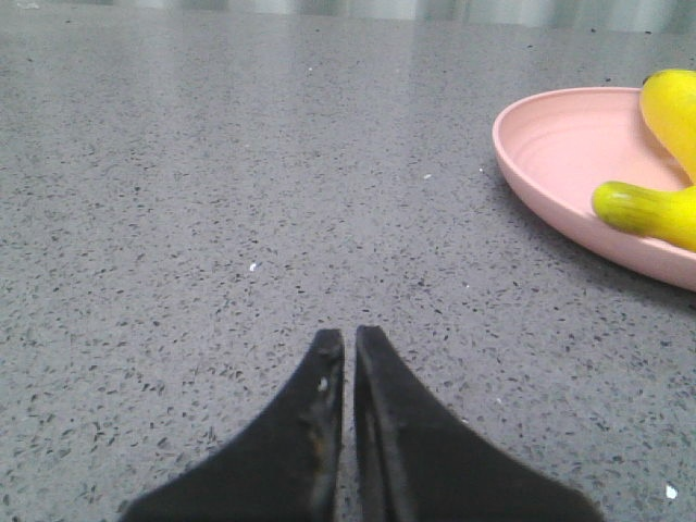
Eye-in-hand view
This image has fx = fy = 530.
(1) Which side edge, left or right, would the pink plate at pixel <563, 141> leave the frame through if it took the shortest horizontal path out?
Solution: Right.
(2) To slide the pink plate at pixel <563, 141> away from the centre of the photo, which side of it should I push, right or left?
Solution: Left.
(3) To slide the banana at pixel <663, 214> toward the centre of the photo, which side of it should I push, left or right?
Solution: Right.
